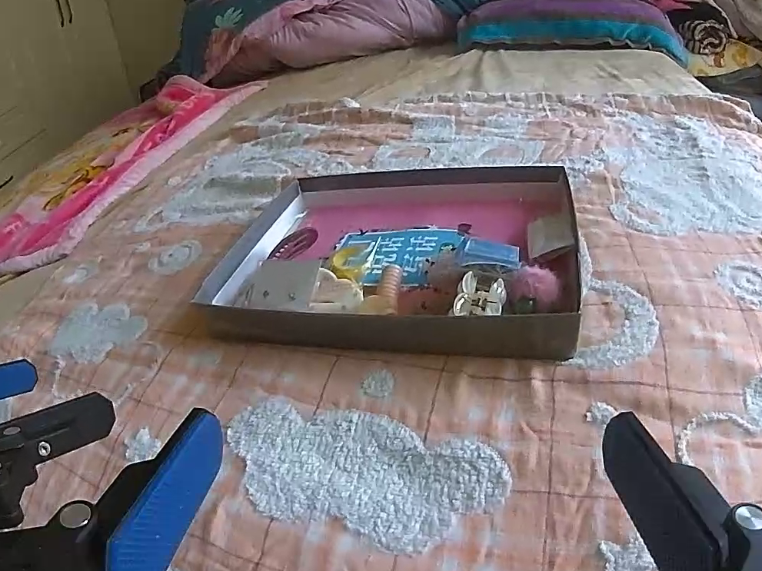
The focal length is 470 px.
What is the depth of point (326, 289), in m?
0.351
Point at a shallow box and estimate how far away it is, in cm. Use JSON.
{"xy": [401, 197], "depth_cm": 50.7}
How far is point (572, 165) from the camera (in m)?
0.536
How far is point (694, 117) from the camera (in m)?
0.623
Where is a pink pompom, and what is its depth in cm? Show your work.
Pixel: (534, 288)
Endpoints: (507, 288), (560, 288)
Apparent span = 560 − 507 = 53 px
Physical span ≈ 3.7 cm
Depth = focal length × physical span / apparent span = 470 × 3.7 / 53 = 32.8 cm
